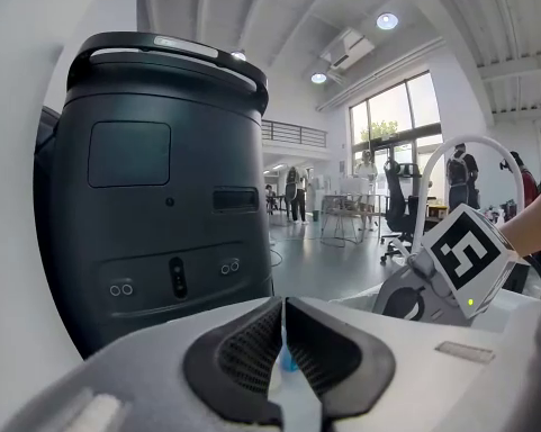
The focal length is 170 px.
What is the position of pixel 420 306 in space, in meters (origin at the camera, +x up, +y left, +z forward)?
(-0.110, -0.177, 0.147)

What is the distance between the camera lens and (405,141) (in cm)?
352.6

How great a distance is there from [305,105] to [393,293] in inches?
259.55

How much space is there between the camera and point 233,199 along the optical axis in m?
0.392

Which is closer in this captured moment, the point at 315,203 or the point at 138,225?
the point at 138,225

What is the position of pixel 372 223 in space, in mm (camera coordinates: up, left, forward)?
(-143, -1966, 2951)

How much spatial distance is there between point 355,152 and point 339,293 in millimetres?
5158

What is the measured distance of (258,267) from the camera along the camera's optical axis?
45.9cm

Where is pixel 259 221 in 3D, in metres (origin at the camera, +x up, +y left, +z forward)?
(-0.013, 0.030, 0.451)

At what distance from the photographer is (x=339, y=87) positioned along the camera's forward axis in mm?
4585

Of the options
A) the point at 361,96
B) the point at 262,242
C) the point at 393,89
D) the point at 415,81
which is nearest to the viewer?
the point at 262,242

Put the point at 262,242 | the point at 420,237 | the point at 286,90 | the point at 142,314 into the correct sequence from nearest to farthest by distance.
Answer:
the point at 420,237
the point at 142,314
the point at 262,242
the point at 286,90

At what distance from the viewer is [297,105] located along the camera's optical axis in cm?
521.5

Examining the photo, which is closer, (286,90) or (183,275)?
(183,275)

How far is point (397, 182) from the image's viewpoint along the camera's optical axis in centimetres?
160.2

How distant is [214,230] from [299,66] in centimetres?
639.0

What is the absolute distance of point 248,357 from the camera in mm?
65

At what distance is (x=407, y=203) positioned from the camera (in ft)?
5.534

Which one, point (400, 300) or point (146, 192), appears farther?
point (146, 192)

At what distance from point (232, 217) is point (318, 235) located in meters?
2.838

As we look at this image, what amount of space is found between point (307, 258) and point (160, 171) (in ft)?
6.432

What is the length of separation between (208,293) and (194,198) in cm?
21.4

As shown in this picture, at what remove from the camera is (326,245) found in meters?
2.445
